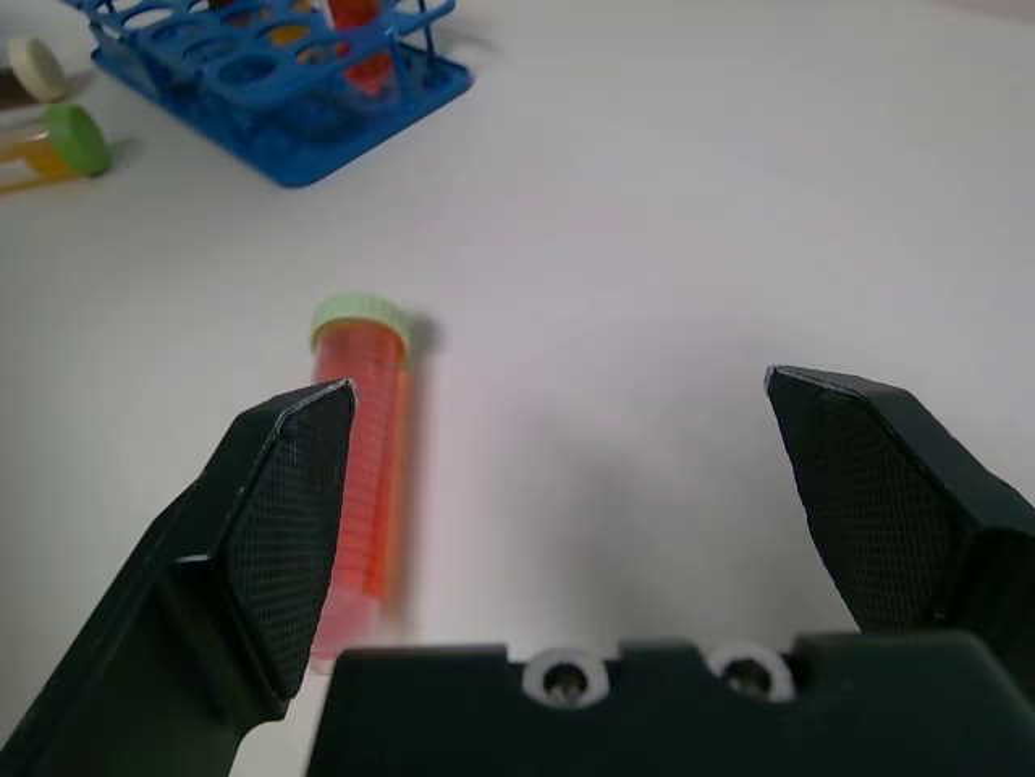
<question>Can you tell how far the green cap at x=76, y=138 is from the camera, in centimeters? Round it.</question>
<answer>32 centimeters</answer>
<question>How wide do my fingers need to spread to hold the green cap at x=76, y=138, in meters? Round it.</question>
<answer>0.02 meters</answer>
